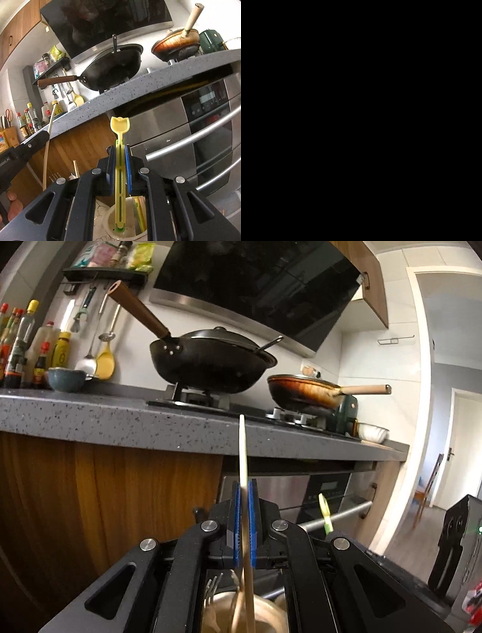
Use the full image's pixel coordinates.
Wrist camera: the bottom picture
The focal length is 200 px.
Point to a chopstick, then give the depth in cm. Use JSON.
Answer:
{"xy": [244, 457], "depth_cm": 14.2}

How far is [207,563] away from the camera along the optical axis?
0.062 meters

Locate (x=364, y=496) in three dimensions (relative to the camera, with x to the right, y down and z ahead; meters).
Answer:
(0.432, 0.209, 0.580)

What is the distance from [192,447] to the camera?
0.761 feet

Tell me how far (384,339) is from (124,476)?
1.391 m

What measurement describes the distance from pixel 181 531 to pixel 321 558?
26.6 centimetres

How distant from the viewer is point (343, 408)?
99.2 centimetres

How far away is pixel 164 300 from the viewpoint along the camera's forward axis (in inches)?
23.41

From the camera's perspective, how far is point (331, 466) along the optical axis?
482 millimetres

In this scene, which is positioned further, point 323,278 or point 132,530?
point 323,278

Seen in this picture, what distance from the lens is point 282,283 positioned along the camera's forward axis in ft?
2.141

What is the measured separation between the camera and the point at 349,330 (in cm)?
110.1

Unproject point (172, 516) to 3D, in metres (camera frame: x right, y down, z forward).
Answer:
(-0.101, 0.117, 0.265)

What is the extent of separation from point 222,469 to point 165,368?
305mm

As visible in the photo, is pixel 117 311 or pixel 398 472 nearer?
pixel 117 311

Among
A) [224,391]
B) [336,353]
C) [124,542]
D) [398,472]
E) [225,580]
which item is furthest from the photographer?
[336,353]

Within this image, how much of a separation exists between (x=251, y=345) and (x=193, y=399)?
0.208 m

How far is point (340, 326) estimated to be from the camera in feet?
3.596
